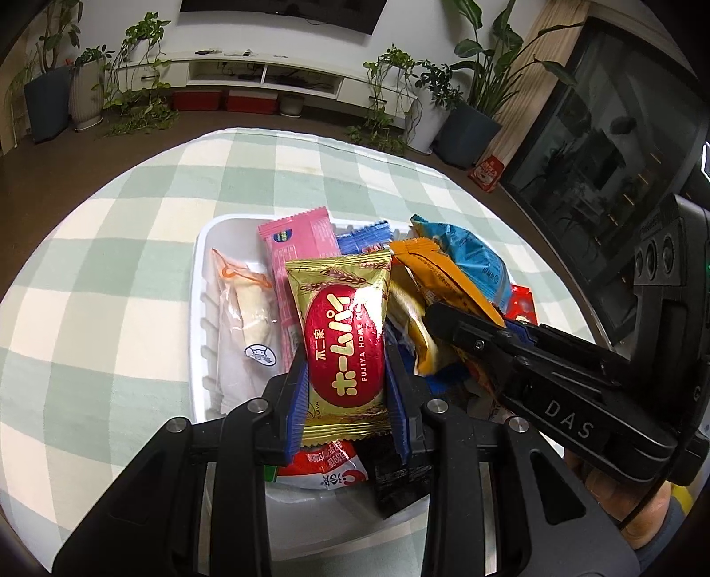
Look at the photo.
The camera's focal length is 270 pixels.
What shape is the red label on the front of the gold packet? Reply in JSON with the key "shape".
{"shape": "oval"}
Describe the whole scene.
A black gripper is at a gold snack packet with a red label, above a white container full of colorful wrapped snacks. A second black device marked DAS reaches in from the right, with part of a hand visible below it. Behind the table are potted plants, a low white cabinet and a dark screen on the wall.
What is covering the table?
The table is covered with a pale green and white checked cloth.
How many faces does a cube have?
A cube has six faces.
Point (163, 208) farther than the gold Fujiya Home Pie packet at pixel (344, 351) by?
~0.10 meters
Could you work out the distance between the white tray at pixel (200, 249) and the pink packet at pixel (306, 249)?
~0.07 meters
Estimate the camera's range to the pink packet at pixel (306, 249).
~0.18 meters
